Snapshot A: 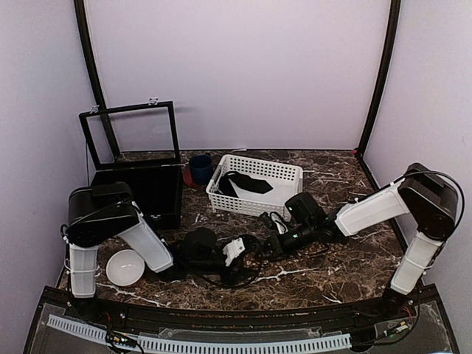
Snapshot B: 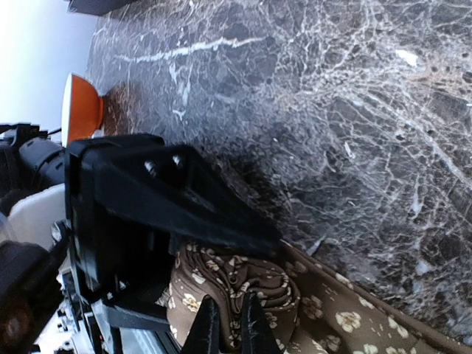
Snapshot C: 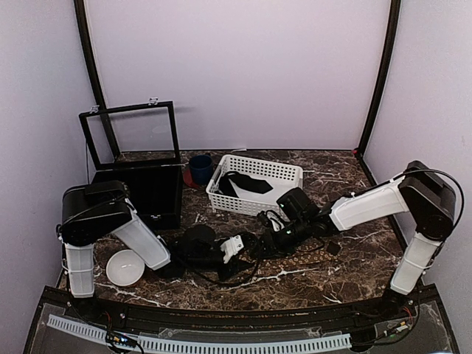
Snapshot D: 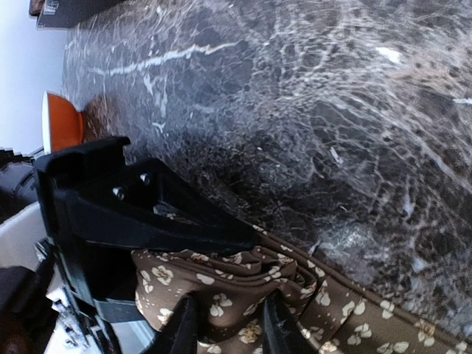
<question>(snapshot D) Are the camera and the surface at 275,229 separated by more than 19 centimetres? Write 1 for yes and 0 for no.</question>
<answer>0</answer>
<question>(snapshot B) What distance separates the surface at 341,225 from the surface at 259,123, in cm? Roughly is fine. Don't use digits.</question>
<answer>Six centimetres</answer>
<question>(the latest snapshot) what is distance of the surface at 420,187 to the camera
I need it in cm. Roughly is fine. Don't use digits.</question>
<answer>Six centimetres</answer>
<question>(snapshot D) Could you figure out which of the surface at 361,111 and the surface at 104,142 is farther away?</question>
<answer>The surface at 104,142</answer>
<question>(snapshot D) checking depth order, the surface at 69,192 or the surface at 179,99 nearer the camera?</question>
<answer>The surface at 69,192</answer>
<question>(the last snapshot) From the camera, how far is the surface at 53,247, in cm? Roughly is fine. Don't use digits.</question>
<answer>Eleven centimetres</answer>
